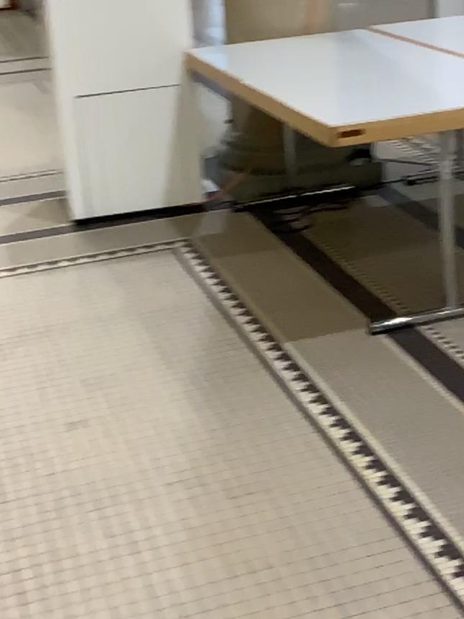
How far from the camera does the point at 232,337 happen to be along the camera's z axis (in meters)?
3.80

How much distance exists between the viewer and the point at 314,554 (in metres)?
2.66

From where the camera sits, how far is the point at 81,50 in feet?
15.7

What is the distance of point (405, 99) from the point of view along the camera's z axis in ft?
11.7

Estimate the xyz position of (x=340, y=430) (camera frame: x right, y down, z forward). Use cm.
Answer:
(29, 32, 316)

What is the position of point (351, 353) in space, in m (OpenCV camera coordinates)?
(0.37, 0.14, 3.60)

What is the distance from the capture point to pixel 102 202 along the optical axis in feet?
16.0

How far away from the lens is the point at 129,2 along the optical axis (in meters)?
4.80

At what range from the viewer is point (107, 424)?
3.30 metres

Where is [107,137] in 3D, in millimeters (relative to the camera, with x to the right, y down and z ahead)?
(-525, -725, 4843)

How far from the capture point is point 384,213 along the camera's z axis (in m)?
4.78

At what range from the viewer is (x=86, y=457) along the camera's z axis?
10.3ft
